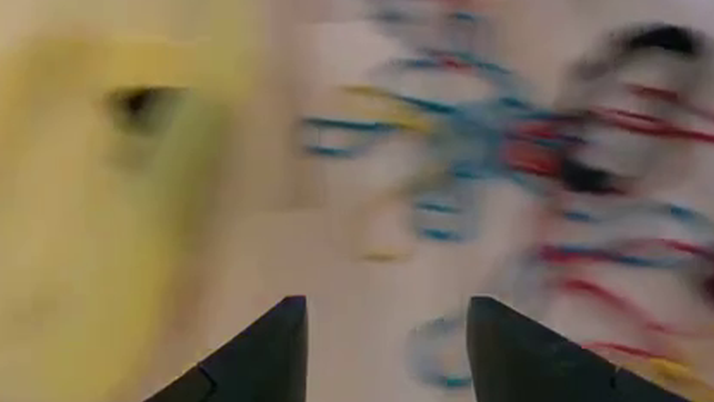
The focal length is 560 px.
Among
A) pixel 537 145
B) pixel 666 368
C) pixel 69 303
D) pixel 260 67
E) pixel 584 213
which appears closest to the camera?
pixel 666 368

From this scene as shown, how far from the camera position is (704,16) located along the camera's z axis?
0.362m

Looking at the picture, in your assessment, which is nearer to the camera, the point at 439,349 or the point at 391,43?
the point at 439,349

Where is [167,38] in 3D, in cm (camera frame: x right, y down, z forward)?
(-12.3, -10.5, 36.0)

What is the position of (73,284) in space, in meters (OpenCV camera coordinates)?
(-0.128, 0.038, 0.245)

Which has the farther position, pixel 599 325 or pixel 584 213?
pixel 584 213

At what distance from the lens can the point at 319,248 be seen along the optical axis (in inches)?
10.03

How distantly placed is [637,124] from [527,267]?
0.115 meters

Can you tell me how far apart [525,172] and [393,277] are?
9.1 centimetres

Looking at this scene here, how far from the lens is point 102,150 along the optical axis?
29.8cm

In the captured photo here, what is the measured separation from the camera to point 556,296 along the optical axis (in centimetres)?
23.6

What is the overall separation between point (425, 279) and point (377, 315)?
0.027 m

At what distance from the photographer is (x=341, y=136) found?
0.985ft

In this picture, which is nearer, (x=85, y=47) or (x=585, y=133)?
(x=585, y=133)

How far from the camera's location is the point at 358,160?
289mm

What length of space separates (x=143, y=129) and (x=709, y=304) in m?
0.286

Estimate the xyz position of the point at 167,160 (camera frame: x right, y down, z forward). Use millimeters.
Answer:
(-99, -21, 289)

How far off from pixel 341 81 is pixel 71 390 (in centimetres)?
21.3

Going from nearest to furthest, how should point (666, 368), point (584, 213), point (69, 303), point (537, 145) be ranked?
point (666, 368) < point (69, 303) < point (584, 213) < point (537, 145)

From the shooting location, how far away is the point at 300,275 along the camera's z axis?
0.245 metres

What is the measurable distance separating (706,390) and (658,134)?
0.456 ft

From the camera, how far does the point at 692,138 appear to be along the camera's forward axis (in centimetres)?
29.3

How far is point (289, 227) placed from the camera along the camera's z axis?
262 mm
